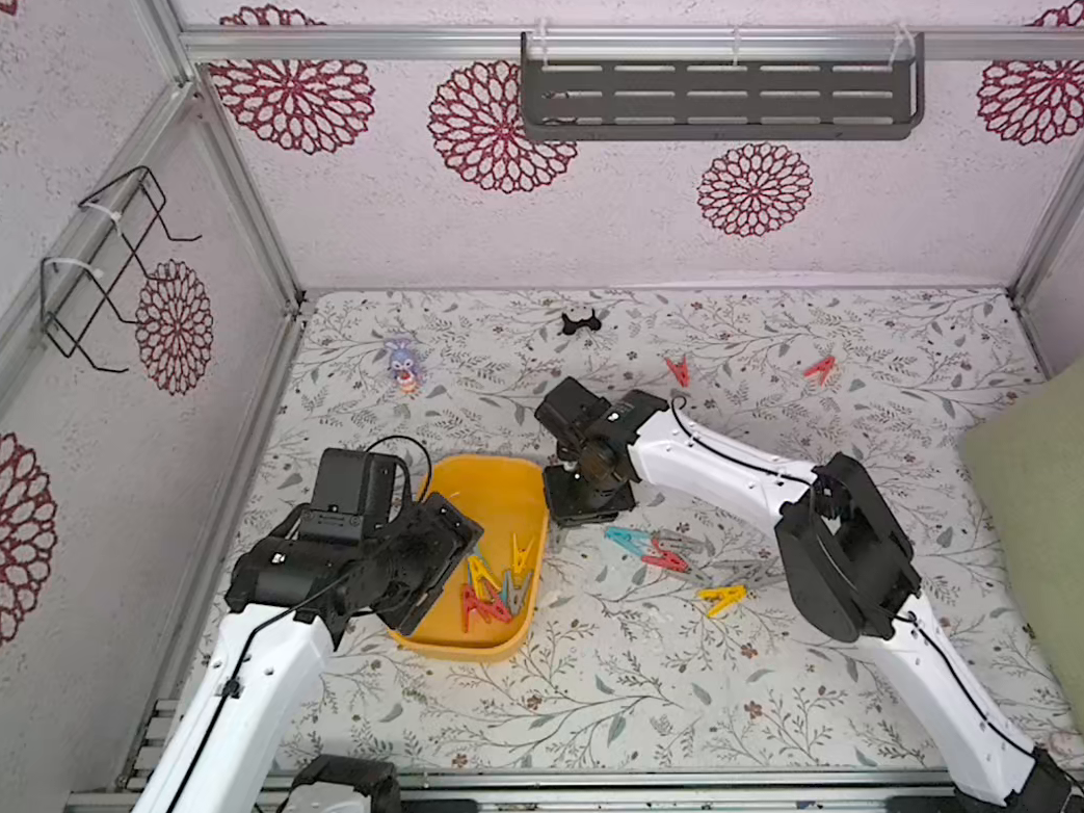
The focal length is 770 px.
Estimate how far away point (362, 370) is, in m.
1.15
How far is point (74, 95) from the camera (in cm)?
78.6
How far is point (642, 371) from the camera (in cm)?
114.4
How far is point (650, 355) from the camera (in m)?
1.16
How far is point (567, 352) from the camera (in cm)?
116.4
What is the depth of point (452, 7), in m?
0.93
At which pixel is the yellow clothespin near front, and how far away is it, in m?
(721, 599), 0.913 m
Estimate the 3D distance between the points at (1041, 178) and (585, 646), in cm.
92.1
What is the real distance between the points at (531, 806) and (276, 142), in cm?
89.3
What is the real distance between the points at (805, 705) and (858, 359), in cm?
51.6
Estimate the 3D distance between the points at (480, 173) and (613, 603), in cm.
62.8
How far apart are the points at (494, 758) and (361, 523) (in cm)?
36.5
